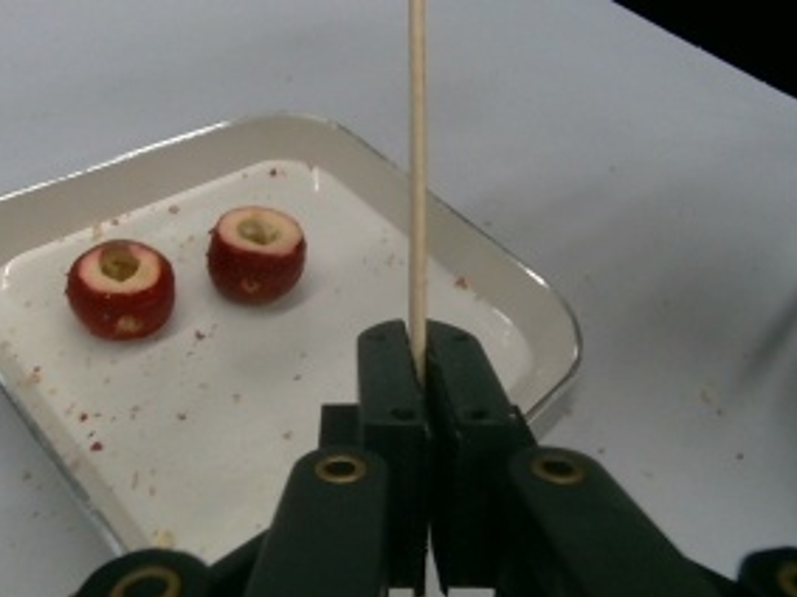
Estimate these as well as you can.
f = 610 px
How wide is the red cored fruit at (122, 274) from the gripper's point of view?
Answer:
0.027 m
Range to the red cored fruit at (122, 274)?
Answer:
It's roughly 0.173 m from the lens.
